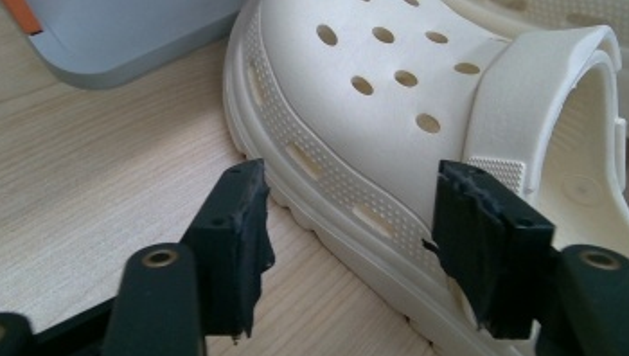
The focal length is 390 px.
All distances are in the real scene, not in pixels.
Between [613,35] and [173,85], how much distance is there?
0.591 feet

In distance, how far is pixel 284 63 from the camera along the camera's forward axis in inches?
5.86

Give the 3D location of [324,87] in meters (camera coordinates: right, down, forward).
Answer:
(0.004, -0.033, 0.144)

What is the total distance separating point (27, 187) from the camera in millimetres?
158

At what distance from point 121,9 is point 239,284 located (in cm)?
17.3

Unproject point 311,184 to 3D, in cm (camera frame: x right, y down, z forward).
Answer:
(-0.1, 0.3, 15.9)

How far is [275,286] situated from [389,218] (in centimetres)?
6.1

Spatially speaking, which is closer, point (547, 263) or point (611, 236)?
point (547, 263)

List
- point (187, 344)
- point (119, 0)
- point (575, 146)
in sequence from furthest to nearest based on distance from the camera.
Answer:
1. point (119, 0)
2. point (575, 146)
3. point (187, 344)

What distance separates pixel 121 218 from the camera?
0.536 ft

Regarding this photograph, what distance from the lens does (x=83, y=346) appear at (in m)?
0.07

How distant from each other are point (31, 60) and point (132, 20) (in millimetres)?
48

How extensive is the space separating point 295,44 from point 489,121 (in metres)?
0.07

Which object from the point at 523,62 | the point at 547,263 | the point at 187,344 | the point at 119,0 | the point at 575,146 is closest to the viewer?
the point at 187,344

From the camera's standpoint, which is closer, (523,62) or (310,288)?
(523,62)

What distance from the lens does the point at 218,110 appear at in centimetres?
19.3

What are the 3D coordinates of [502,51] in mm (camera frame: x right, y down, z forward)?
(65, -44, 134)

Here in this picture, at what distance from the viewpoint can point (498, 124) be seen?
0.12 metres

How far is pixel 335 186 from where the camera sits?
0.15 m

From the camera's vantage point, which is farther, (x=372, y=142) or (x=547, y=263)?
(x=372, y=142)

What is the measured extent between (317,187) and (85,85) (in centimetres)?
11.7

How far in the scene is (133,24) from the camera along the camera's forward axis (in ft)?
0.62

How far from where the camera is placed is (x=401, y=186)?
137 millimetres
